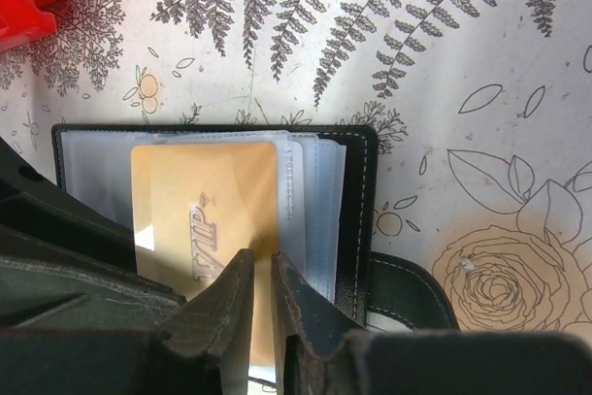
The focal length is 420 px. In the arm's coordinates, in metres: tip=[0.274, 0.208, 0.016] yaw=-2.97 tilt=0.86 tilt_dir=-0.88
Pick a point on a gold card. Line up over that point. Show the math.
Gold card: pixel (204, 184)
Spot straight below the gripper: (266, 259)
Error right in the picture ≈ -0.022 m
Error up in the picture ≈ 0.027 m
Picture right, in the arm's axes = (cos(yaw), sin(yaw)) = (cos(-2.97), sin(-2.97)) = (-0.985, -0.171)
Picture up, in the arm's axes = (-sin(yaw), cos(yaw)) = (0.171, -0.985)
Move = error right × picture right + error up × picture up = -0.022 × (-0.985, -0.171) + 0.027 × (0.171, -0.985) = (0.026, -0.023) m
New position = tip + move = (0.274, 0.208) + (0.026, -0.023) = (0.300, 0.185) m
Distance to move = √(0.026² + (-0.023)²) = 0.035 m
Lined up before moving (within 0.02 m)? 0.035 ≥ 0.02, so no
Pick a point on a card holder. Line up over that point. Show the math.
Card holder: pixel (355, 137)
Spot straight below the gripper: (266, 259)
Error right in the picture ≈ 0.029 m
Error up in the picture ≈ 0.044 m
Picture right, in the arm's axes = (cos(yaw), sin(yaw)) = (cos(-2.97), sin(-2.97)) = (-0.985, -0.171)
Picture up, in the arm's axes = (-sin(yaw), cos(yaw)) = (0.171, -0.985)
Move = error right × picture right + error up × picture up = 0.029 × (-0.985, -0.171) + 0.044 × (0.171, -0.985) = (-0.021, -0.048) m
New position = tip + move = (0.274, 0.208) + (-0.021, -0.048) = (0.253, 0.160) m
Distance to move = √((-0.021)² + (-0.048)²) = 0.052 m
Lined up before moving (within 0.02 m)? 0.052 ≥ 0.02, so no
